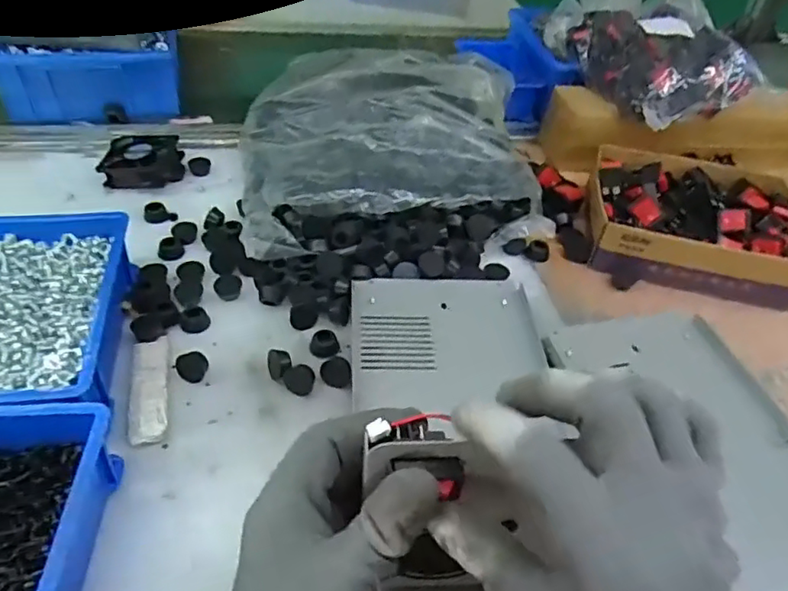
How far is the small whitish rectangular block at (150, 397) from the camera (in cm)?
46.5
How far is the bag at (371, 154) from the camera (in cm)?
67.5
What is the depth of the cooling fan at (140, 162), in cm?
65.9
